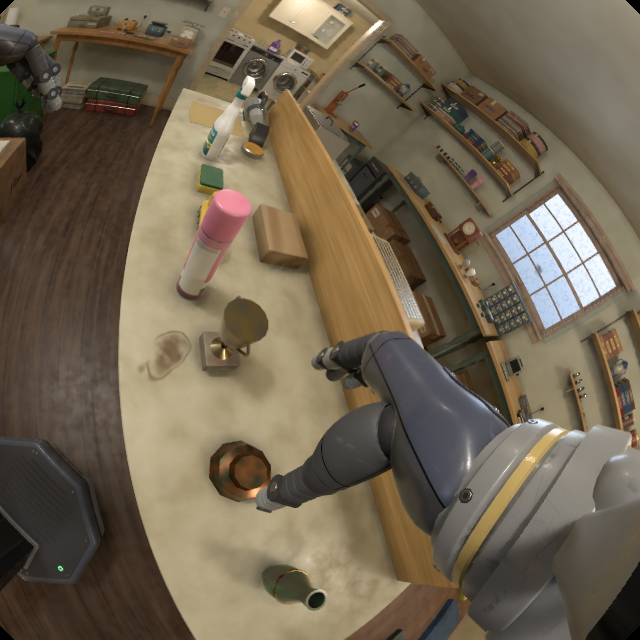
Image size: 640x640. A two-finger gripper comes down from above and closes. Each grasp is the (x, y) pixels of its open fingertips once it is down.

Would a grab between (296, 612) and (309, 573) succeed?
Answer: Yes

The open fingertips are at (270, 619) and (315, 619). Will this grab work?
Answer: No

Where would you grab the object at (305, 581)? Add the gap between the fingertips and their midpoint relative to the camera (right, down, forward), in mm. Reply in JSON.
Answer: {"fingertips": [[289, 606], [311, 577]], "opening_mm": 57, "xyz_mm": [-27, 372, 228]}

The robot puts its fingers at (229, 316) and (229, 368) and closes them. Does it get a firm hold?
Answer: No

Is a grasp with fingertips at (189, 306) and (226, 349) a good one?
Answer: No

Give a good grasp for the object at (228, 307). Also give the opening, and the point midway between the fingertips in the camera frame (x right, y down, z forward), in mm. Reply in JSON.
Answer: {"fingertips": [[215, 308], [260, 349]], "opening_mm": 86, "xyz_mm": [-115, 13, 363]}

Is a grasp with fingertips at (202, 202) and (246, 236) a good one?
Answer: Yes

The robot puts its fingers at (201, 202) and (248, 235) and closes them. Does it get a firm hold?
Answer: Yes

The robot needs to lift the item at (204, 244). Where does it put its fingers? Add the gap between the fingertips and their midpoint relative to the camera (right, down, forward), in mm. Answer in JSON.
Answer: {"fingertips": [[201, 206], [247, 230]], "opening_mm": 74, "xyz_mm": [-130, -139, 329]}

